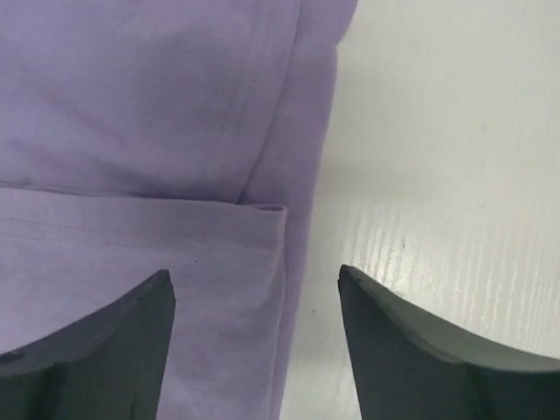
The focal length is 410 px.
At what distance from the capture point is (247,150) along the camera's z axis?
7.47 inches

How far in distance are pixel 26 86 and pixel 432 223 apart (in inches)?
7.86

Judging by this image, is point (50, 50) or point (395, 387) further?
point (50, 50)

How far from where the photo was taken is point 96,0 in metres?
0.188

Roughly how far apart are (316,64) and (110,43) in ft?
0.314

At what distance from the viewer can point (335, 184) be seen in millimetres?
190

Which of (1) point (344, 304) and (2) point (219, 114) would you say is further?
(2) point (219, 114)

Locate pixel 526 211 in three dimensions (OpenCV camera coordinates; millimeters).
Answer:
(112, 1, 191)

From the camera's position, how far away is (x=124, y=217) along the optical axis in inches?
7.50

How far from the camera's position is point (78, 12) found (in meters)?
0.188

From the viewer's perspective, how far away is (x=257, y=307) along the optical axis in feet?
0.628

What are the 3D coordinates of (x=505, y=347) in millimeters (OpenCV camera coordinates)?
(43, 26, 78)

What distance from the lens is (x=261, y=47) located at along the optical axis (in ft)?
0.619

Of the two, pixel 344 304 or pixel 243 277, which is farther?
pixel 243 277

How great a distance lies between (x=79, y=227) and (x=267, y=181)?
9.2 cm

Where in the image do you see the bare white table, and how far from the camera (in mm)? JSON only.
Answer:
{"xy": [470, 160], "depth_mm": 190}

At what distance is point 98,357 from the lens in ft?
0.269

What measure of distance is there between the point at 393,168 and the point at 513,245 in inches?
2.58
